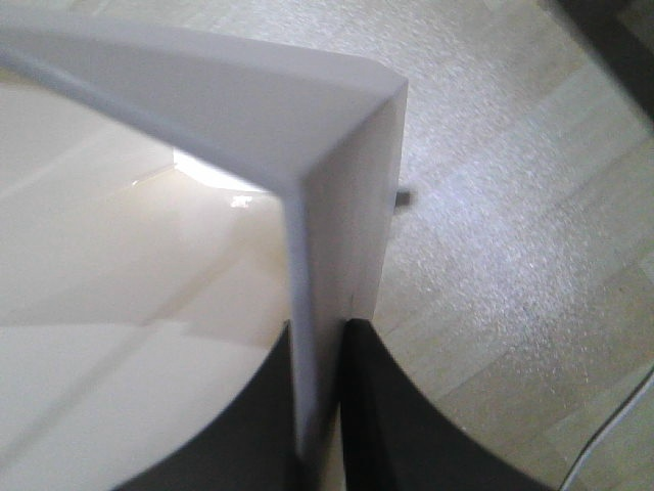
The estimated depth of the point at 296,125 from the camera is 9.2 cm.
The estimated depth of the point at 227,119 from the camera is 8.6 cm.
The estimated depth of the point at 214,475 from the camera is 6.0 cm.
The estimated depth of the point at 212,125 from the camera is 8.1 cm.
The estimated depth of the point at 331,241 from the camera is 9.2 cm.
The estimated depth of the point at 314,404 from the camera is 8.6 cm.
